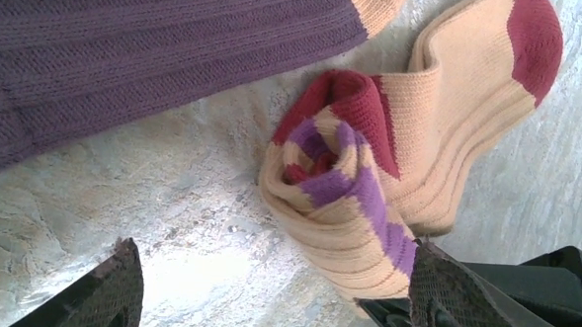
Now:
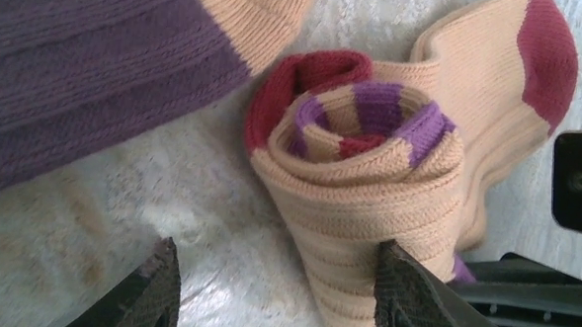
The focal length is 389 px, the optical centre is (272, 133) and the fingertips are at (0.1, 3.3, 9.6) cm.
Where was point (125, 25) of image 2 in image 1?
out of view
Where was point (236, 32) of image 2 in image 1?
[362, 10]
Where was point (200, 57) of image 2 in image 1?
[342, 23]
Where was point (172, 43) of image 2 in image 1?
[329, 13]
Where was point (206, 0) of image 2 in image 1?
out of view
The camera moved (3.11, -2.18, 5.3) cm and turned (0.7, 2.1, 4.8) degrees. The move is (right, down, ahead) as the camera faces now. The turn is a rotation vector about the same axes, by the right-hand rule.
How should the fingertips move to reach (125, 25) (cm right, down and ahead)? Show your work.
Match in image 1: out of view, so can't triangulate
Depth ≈ 7.6 cm
Right of the camera = (x - centre x) * depth / focal length = (125 - 272) * 7.6 / 389 = -2.9 cm
Down from the camera = (y - centre y) * depth / focal length = (25 - 133) * 7.6 / 389 = -2.1 cm
From the fingertips = (right, down, depth) - fingertips = (-2.9, -2.1, 7.6) - (0.1, 3.3, 9.6) = (-3.0, -5.4, -2.0) cm
Would the fingertips close on that exact spot? no
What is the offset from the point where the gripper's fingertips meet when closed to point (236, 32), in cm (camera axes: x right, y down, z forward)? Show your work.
Match in image 1: (362, 10)
Lens distortion: small
With the camera's turn undone = (362, 10) rotated by (-0.7, -2.1, -4.8) degrees = (337, 10)
Parallax in x = 337 - 236 = 101 px
Pixels from centre = 337 - 272 = 65 px
Depth = (focal length * move right - pixels from centre * move ahead) / parallax = (389 * 3.11 - 65 * 5.3) / 101 = (1209.79 - 344.5) / 101 = 865.29 / 101 = 8.6 cm
Right of the camera = (x - centre x) * depth / focal length = (236 - 272) * 8.6 / 389 = -0.8 cm
Down from the camera = (y - centre y) * depth / focal length = (32 - 133) * 8.6 / 389 = -2.2 cm
From the fingertips = (right, down, depth) - fingertips = (-0.8, -2.2, 8.6) - (0.1, 3.3, 9.6) = (-0.9, -5.5, -1.0) cm
Would the fingertips close on that exact spot? no
